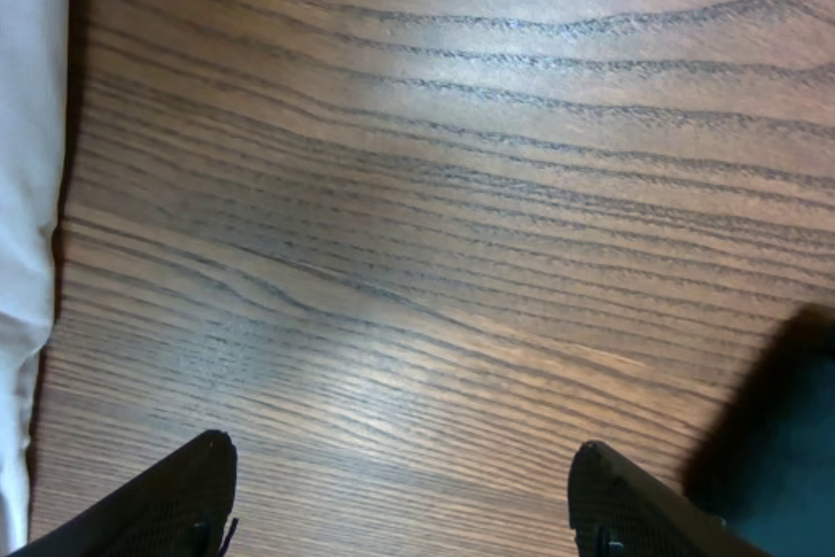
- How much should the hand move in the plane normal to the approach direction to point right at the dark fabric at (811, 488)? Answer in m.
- The gripper should go 0.157 meters right and 0.090 meters down.
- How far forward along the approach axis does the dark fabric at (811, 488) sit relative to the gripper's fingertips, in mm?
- Estimated 73 millimeters.
